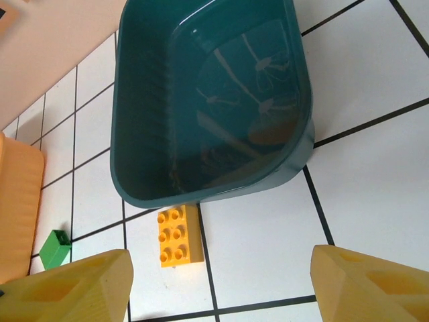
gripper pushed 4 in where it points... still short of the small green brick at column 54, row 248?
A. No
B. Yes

B. Yes

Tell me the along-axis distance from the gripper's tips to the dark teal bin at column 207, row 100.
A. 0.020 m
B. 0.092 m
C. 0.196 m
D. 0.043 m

C. 0.196 m

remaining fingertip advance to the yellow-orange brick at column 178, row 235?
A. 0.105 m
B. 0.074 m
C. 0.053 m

A. 0.105 m

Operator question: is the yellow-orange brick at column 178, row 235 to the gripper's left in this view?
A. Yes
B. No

A. Yes

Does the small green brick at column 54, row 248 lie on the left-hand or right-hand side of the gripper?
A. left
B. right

A. left

